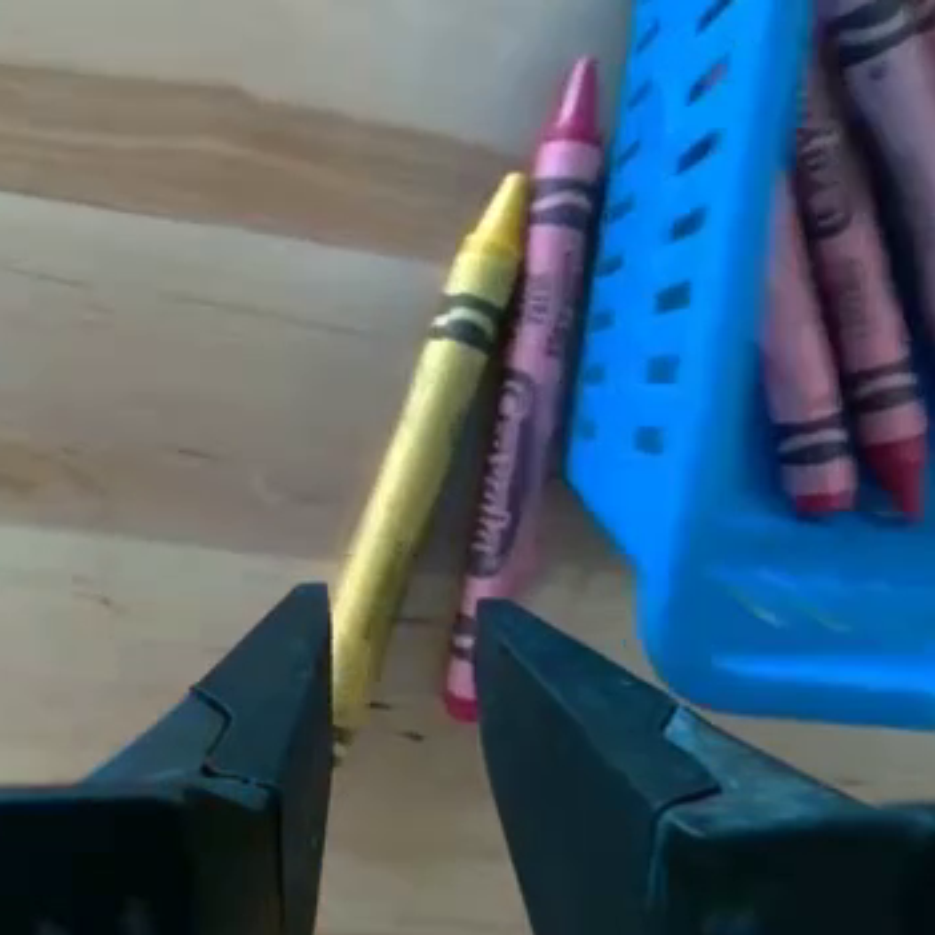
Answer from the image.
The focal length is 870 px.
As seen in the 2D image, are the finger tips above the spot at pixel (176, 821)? yes
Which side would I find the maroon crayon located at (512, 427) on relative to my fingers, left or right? right
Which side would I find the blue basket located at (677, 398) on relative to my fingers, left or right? right
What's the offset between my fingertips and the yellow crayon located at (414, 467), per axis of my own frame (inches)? left: 0.0, up: 0.6, forward: 0.7
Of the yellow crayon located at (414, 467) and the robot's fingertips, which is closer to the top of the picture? the yellow crayon located at (414, 467)
